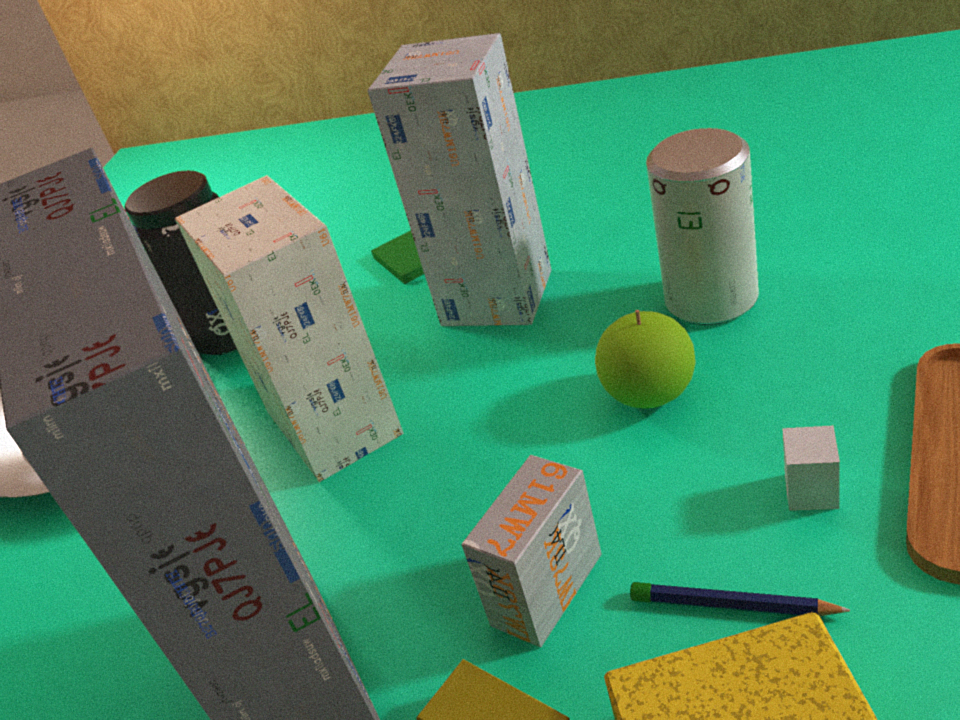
I'm trying to figure out how much farther back the can near (704, 224) is than the block near (811, 468). Any idea? [cm] Return JSON.
Answer:
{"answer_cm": 11.0}
depth from camera for the box near (533, 549)
[cm] Return JSON.
Answer:
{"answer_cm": 48.7}
The surface at (595, 633) — depth? [cm] Return JSON.
Answer:
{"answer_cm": 51.6}
Say which is more distant from the camera: the pencil near (732, 600) or the surface at (388, 126). Return JSON.
Answer:
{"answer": "surface at (388, 126)"}
Compared with the surface at (147, 482), is the surface at (263, 660) closer to the camera? Return JSON.
Answer:
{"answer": false}
Looking at this photo, what's the depth of the surface at (312, 267)? [cm] Return JSON.
Answer:
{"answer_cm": 58.0}
